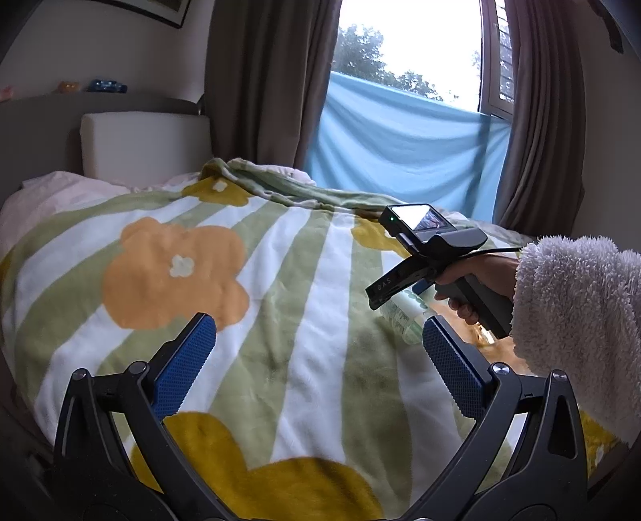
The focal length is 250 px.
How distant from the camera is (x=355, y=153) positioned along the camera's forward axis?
3.912ft

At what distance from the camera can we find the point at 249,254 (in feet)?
1.582

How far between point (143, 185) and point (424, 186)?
1.280 metres

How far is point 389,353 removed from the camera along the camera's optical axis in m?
0.320

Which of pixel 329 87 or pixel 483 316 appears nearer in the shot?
pixel 483 316

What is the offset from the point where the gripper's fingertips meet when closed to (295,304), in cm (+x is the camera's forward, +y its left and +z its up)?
(26.2, 4.0, -5.5)

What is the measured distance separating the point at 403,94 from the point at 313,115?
0.488 m

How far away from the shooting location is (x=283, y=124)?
96.3 centimetres

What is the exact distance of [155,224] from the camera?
40.4cm

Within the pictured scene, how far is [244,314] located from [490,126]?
1503 millimetres

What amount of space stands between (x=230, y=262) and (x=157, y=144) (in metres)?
0.630

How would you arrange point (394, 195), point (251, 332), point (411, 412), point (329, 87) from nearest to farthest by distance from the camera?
point (411, 412), point (251, 332), point (329, 87), point (394, 195)

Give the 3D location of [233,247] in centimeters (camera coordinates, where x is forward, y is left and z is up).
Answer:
(47.2, 17.3, 0.4)

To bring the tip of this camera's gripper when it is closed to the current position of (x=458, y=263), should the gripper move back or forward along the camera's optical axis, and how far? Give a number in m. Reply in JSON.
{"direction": "forward", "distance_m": 0.095}

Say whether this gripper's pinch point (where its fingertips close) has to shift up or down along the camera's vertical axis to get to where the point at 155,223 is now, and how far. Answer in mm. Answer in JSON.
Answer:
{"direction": "up", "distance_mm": 85}

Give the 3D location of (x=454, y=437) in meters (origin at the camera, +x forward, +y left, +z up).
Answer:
(0.189, -0.153, -0.215)

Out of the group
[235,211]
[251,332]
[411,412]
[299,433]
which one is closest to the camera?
[299,433]

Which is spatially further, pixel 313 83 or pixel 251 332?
pixel 313 83

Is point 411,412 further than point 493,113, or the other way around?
point 493,113

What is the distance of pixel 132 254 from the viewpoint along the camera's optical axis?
0.311 meters

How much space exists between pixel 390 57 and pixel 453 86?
15.40 inches

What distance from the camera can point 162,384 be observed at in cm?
6.2

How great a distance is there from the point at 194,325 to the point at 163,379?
3.3cm

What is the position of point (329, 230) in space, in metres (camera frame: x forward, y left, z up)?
(0.645, -0.023, 0.048)

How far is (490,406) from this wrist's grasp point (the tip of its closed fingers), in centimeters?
9.7

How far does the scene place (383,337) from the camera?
0.350 metres

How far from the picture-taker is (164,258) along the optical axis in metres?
0.358
